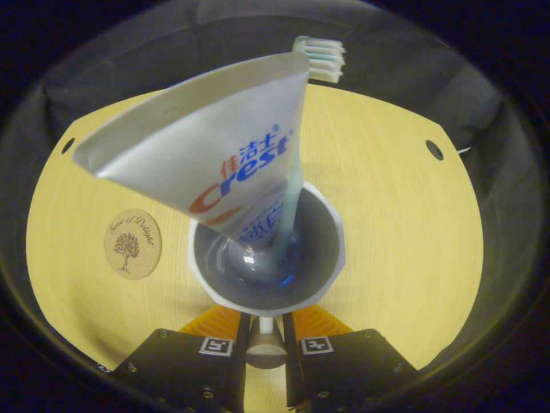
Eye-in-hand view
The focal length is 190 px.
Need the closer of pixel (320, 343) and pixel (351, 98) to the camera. That's pixel (320, 343).
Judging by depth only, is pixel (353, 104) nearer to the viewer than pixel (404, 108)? Yes.
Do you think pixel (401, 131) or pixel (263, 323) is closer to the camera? Pixel (263, 323) is nearer.
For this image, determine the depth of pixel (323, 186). It's 21.7 centimeters away.
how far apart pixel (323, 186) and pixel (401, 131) Around 24.8 centimeters, point to point.
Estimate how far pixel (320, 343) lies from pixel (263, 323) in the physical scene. Straight line: 4.1 centimeters.
